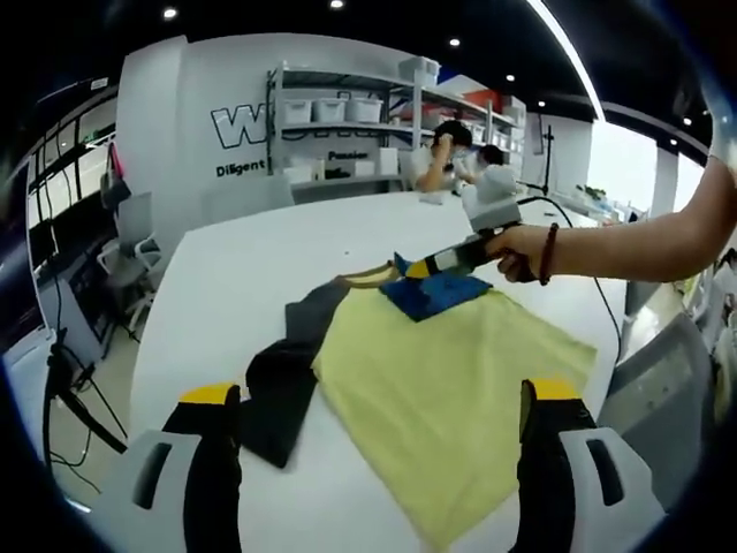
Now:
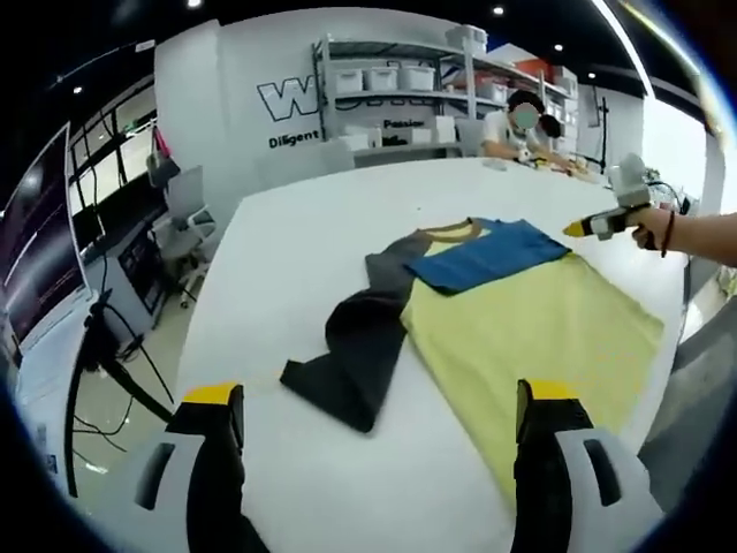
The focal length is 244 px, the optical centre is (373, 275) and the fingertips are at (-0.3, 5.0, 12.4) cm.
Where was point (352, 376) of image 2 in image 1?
[268, 421]
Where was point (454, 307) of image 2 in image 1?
[365, 354]
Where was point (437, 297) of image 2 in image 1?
[348, 346]
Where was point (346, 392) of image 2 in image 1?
[262, 434]
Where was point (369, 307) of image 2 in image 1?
[282, 358]
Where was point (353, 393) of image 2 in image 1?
[268, 436]
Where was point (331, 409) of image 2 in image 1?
[252, 448]
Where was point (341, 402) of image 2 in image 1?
[259, 443]
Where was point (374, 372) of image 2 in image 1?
[287, 418]
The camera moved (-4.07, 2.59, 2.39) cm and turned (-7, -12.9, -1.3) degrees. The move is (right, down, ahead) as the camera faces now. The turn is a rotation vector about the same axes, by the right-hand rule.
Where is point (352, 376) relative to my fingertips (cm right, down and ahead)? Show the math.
Same point in image 1: (268, 421)
Lens distortion: too large to triangulate
Depth by eye ~ 20.8 cm
Right of the camera ~ -1.9 cm
Down from the camera ~ 9.1 cm
Offset = (right, down, depth) - fingertips = (-1.9, 9.1, 20.8) - (-0.3, 5.0, 12.4) = (-1.6, 4.1, 8.4) cm
Would closing now pinch that exact spot? no
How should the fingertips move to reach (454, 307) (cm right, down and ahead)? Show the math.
Same point in image 1: (365, 354)
Lens distortion: too large to triangulate
Depth by eye ~ 27.6 cm
Right of the camera ~ 9.5 cm
Down from the camera ~ 3.7 cm
Offset = (right, down, depth) - fingertips = (9.5, 3.7, 27.6) - (-0.3, 5.0, 12.4) = (9.8, -1.3, 15.2) cm
Would closing now pinch that exact spot? no
